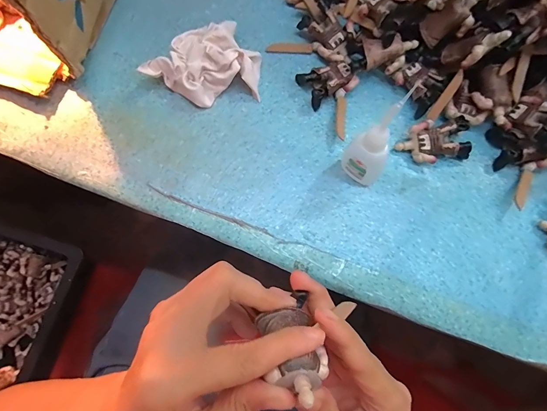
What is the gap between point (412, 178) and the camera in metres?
0.277

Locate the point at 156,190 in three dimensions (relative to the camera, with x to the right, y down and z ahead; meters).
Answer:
(-0.103, -0.013, 0.267)

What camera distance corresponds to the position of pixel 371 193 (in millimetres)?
274

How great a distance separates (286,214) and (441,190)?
13.8cm

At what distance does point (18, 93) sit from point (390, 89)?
347mm

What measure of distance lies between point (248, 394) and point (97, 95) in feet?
0.919

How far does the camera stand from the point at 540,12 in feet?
0.771

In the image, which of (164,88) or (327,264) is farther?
(164,88)

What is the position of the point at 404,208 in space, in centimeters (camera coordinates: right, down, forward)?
(11.3, 0.3, 27.1)

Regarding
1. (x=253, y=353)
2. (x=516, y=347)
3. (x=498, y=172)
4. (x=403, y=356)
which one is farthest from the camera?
(x=403, y=356)

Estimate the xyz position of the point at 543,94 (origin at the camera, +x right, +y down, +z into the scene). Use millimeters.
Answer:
(235, -97, 277)

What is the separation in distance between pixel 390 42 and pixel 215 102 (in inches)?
6.37

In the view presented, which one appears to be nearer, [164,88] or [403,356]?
[164,88]

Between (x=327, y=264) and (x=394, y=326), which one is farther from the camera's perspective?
(x=394, y=326)

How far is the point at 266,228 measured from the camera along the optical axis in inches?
10.42

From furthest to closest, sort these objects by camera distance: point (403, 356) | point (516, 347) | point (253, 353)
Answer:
1. point (403, 356)
2. point (516, 347)
3. point (253, 353)

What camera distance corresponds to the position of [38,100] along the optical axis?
0.277 meters

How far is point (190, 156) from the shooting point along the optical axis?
276 millimetres

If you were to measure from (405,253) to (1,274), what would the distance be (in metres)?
0.602

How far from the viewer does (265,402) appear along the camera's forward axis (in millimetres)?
145

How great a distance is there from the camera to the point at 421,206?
271 mm

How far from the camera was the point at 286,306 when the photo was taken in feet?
0.561

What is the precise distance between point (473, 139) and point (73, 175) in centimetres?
36.3
